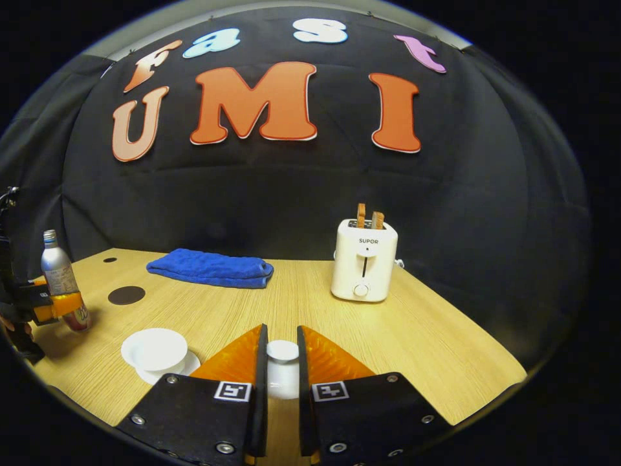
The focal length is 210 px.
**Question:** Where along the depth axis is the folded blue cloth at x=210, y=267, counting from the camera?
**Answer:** 48.2 cm

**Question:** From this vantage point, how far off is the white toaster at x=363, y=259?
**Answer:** 39.0 cm

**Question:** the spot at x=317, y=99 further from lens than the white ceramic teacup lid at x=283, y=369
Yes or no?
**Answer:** yes

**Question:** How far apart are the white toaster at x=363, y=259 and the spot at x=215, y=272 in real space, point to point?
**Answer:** 34.6 cm

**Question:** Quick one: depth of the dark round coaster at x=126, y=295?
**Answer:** 30.3 cm

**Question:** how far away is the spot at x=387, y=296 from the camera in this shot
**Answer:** 44.4 cm

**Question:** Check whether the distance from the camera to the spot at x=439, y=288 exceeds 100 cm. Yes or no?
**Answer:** no

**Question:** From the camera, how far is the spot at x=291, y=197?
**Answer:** 58.7 cm

